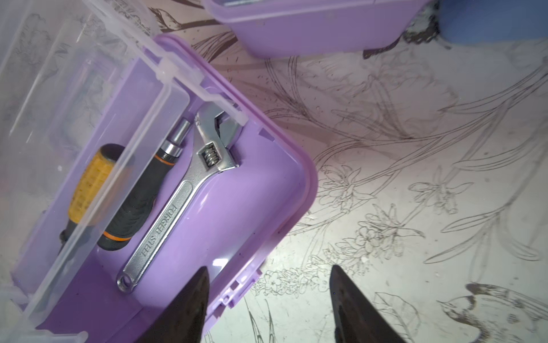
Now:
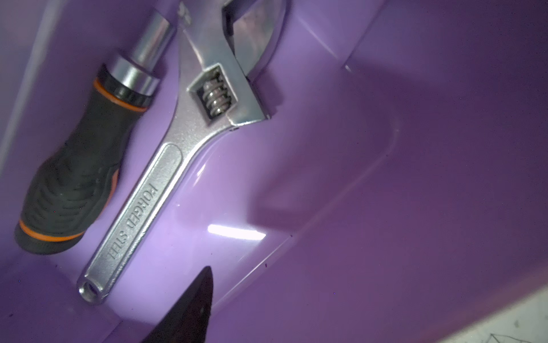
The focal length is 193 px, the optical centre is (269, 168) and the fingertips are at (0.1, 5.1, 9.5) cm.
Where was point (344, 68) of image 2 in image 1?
[273, 143]
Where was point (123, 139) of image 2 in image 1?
[160, 181]
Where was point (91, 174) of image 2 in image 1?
[145, 199]
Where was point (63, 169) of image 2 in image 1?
[132, 198]
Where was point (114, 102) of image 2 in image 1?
[161, 161]
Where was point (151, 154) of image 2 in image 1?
[175, 187]
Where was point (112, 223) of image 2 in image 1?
[146, 232]
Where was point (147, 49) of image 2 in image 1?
[179, 135]
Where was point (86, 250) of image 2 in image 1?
[126, 253]
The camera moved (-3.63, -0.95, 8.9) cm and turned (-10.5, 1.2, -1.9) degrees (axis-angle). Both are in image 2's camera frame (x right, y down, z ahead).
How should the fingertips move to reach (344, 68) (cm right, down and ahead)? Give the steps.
Match in image 1: (273, 143)
Lens distortion: small
With the camera's turn undone = (273, 143) rotated by (10.5, -1.2, 1.9) degrees = (270, 106)
Parallax in x = 270 − 344 = -74 px
Pixels from centre = 270 − 269 = 1 px
Depth = (focal length × move right − pixels from centre × move ahead) ÷ parallax = (193 × (-3.63) − 1 × 8.9) ÷ (-74) = (-700.59 − 8.9) ÷ (-74) = -709.49 ÷ (-74) = 9.6 cm
Right of the camera ≈ 3.7 cm
Down from the camera ≈ -4.6 cm
From the fingertips = (right, down, depth) − fingertips = (3.7, -4.6, 9.6) − (0.1, 5.1, 9.5) = (3.6, -9.7, 0.1) cm
Would closing now pinch that exact spot? no
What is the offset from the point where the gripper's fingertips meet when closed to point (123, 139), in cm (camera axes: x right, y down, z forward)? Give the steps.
Match in image 1: (160, 181)
Lens distortion: small
With the camera's turn undone = (160, 181) rotated by (10.5, -1.2, 1.9) degrees = (154, 142)
Parallax in x = 154 − 123 = 31 px
Pixels from centre = 154 − 269 = -115 px
Depth = (focal length × move right − pixels from centre × move ahead) ÷ parallax = (193 × (-3.63) − (-115) × 8.9) ÷ 31 = (-700.59 − (-1023.5)) ÷ 31 = 322.91 ÷ 31 = 10.4 cm
Right of the camera = (x − centre x) × depth ÷ focal length = (123 − 269) × 10.4 ÷ 193 = -7.9 cm
Down from the camera = (y − centre y) × depth ÷ focal length = (139 − 168) × 10.4 ÷ 193 = -1.6 cm
From the fingertips = (right, down, depth) − fingertips = (-7.9, -1.6, 10.4) − (0.1, 5.1, 9.5) = (-8.0, -6.7, 0.9) cm
Would closing now pinch that exact spot? no
